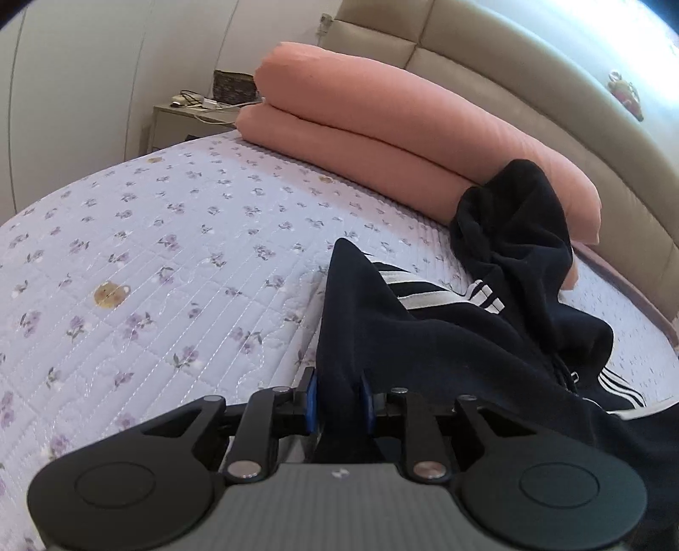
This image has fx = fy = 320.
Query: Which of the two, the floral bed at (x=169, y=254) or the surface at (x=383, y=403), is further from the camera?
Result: floral bed at (x=169, y=254)
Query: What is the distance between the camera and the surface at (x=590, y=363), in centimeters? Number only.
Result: 28.5
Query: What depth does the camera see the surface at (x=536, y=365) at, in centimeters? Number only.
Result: 25.4
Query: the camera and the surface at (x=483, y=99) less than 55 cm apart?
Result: No
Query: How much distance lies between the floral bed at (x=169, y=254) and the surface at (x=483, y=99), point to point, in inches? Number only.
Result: 38.5
